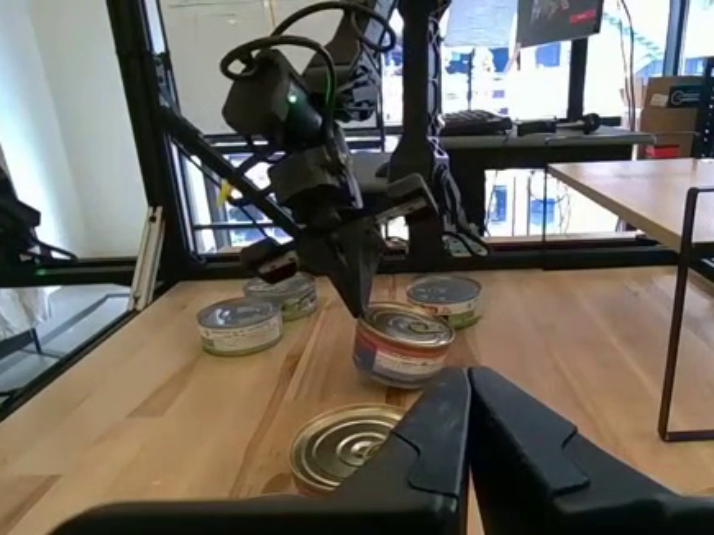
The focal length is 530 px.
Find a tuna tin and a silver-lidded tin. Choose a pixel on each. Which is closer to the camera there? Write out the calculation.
Tuna tin: at (238, 320), depth ≈ 54.0 cm
Silver-lidded tin: at (289, 294), depth ≈ 61.6 cm
Compare the depths: 54.0 < 61.6
Closer: tuna tin
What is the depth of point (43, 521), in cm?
32.6
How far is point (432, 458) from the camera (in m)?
0.067
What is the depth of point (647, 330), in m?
0.551
